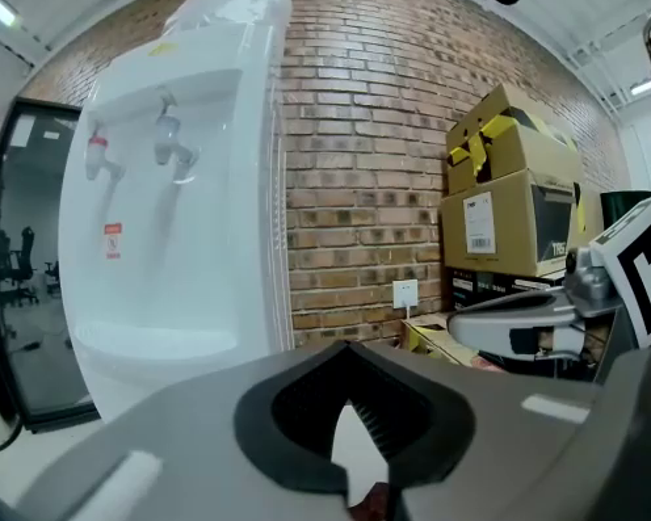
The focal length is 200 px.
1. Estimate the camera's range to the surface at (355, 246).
59.0 centimetres
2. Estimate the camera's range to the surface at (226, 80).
16.8 centimetres
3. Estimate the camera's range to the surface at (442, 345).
39.3 centimetres
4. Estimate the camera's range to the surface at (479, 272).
45.8 centimetres
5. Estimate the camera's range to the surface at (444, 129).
57.2 centimetres
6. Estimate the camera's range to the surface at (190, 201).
19.3 centimetres
